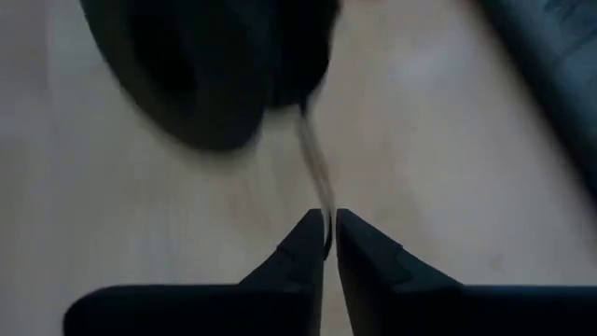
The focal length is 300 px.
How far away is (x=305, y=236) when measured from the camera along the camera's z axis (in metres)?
0.080

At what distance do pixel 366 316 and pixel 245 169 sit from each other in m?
0.154

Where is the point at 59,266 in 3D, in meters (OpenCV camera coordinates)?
(-0.139, 0.055, 0.171)

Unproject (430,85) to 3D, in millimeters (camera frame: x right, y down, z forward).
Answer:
(116, -76, 271)

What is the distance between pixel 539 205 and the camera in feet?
0.773

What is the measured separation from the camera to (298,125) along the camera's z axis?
0.233 metres

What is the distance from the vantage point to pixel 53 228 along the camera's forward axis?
0.587 feet

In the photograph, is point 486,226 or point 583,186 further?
point 583,186

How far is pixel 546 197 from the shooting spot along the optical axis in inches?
9.44

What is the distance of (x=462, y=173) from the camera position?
9.34 inches

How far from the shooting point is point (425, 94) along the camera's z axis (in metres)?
0.266

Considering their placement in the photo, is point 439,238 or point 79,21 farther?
point 79,21

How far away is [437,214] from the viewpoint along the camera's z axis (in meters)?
0.219

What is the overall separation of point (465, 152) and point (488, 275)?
0.315 ft

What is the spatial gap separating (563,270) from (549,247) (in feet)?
0.054

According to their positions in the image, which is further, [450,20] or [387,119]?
[450,20]

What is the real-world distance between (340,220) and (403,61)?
0.233 metres
